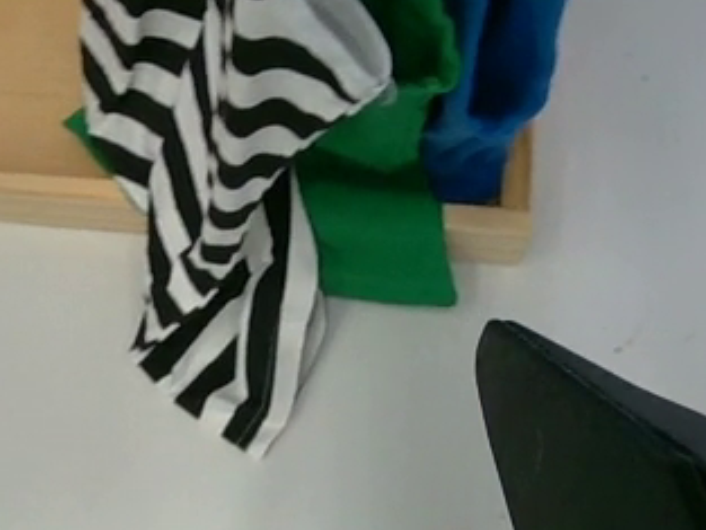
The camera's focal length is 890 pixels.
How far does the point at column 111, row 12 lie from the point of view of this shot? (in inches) 21.7 in
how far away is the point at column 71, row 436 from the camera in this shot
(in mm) 551 mm
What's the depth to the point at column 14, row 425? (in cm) 55.5 cm
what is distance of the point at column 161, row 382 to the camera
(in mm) 558 mm
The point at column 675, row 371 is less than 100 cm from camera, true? yep
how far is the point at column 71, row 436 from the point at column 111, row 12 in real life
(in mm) 275 mm
